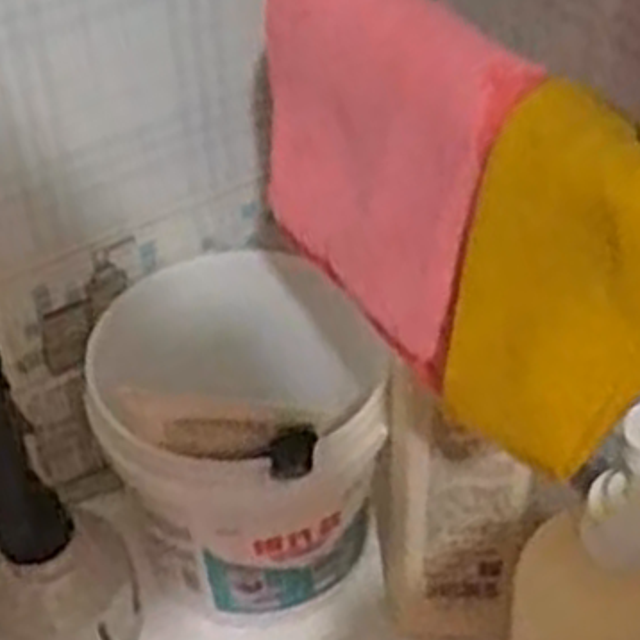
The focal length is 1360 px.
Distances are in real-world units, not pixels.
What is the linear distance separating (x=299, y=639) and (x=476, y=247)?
0.29 metres

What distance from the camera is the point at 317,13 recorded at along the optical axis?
15.72 inches

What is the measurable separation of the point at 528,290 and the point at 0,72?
255 mm

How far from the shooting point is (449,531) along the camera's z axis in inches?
21.14

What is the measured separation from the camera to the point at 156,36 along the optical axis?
534 millimetres

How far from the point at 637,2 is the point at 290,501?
224mm

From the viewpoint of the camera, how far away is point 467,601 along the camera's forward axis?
1.842 feet

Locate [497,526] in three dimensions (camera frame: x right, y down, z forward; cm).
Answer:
(7.0, 8.1, 53.3)

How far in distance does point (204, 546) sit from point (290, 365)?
3.34 inches

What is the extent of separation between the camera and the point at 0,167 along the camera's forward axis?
1.755 ft

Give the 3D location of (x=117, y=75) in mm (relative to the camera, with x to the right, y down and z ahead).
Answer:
(-79, -95, 535)

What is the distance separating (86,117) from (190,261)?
8.2cm

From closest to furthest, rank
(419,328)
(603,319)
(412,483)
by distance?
(603,319)
(419,328)
(412,483)

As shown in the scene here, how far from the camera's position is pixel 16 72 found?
51.3 cm

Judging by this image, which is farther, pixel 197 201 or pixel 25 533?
pixel 197 201

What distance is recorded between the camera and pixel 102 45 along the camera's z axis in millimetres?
525

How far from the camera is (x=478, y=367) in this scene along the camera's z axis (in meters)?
0.35

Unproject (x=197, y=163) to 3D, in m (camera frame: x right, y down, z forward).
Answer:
(-0.052, -0.066, 0.578)

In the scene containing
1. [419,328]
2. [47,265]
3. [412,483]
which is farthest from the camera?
[47,265]

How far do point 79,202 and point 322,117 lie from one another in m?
0.17

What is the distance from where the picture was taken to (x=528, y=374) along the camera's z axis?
0.34 m

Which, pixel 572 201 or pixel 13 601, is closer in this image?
pixel 572 201

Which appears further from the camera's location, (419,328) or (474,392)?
(419,328)
